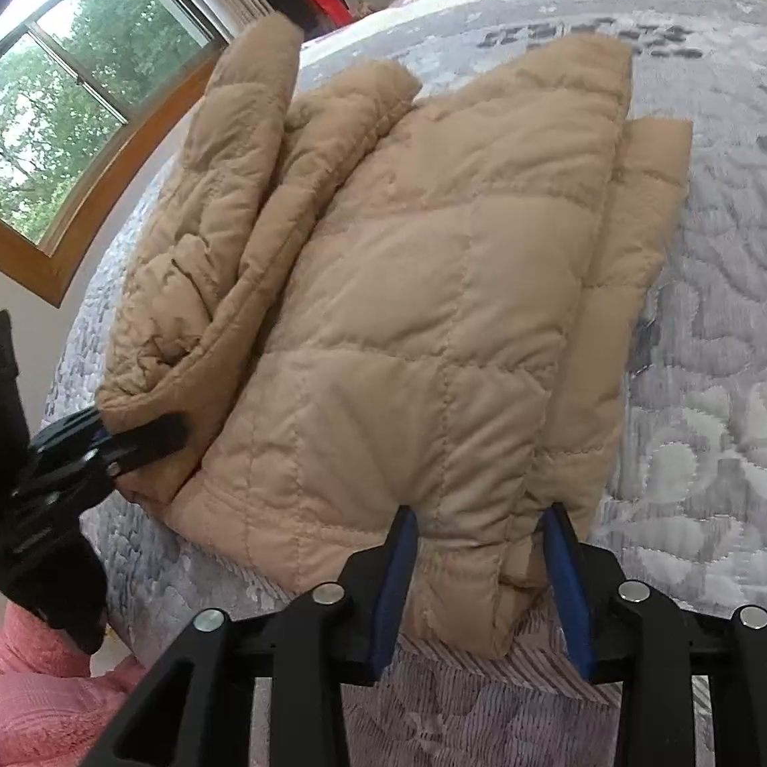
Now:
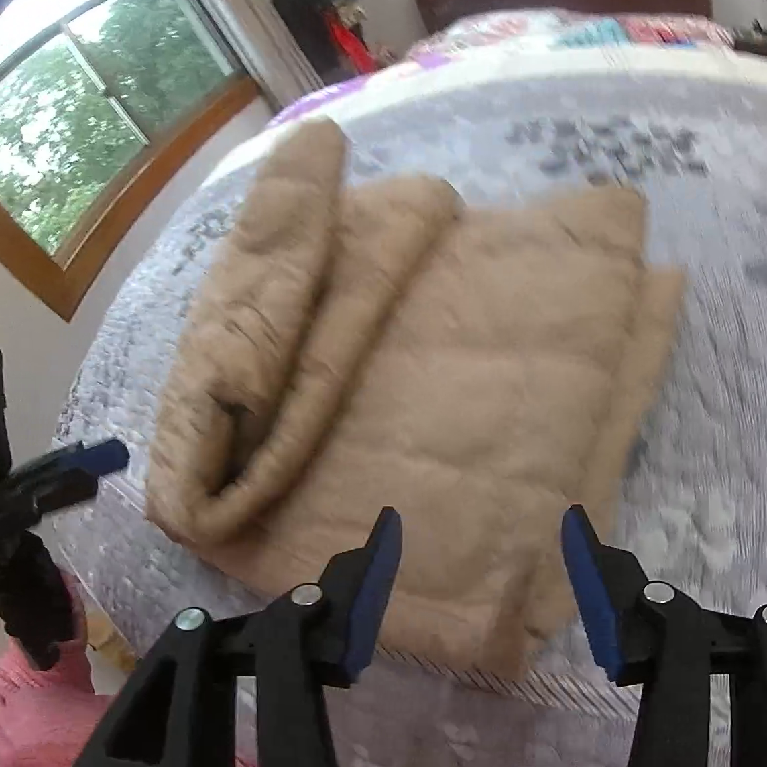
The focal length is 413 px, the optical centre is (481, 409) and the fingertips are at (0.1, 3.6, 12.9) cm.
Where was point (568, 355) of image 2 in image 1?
[533, 190]
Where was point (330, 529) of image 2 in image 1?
[251, 456]
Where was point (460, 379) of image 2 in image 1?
[394, 244]
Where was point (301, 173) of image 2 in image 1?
[247, 76]
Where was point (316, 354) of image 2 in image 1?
[244, 257]
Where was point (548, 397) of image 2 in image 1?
[506, 246]
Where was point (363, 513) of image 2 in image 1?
[283, 433]
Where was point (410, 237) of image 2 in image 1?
[353, 114]
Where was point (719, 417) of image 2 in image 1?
[750, 296]
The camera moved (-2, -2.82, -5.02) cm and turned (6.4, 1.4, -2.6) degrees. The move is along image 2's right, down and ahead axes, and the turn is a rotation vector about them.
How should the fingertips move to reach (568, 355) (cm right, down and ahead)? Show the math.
In image 1: (533, 190)
Lens distortion: too large to triangulate
Estimated depth ~ 17.2 cm
Right of the camera = (x - centre x) * depth / focal length = (568 - 481) * 17.2 / 413 = 3.6 cm
Down from the camera = (y - centre y) * depth / focal length = (355 - 409) * 17.2 / 413 = -2.2 cm
Offset = (right, down, depth) - fingertips = (3.6, -2.2, 17.2) - (0.1, 3.6, 12.9) = (3.5, -5.8, 4.3) cm
Is that point where the fingertips would close? no
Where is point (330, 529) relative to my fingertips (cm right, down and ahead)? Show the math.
In image 1: (251, 456)
Lens distortion: too large to triangulate
Estimated depth ~ 18.2 cm
Right of the camera ~ -7.2 cm
Down from the camera ~ 5.7 cm
Offset = (right, down, depth) - fingertips = (-7.2, 5.7, 18.2) - (0.1, 3.6, 12.9) = (-7.3, 2.1, 5.3) cm
Is that point where the fingertips would close? no
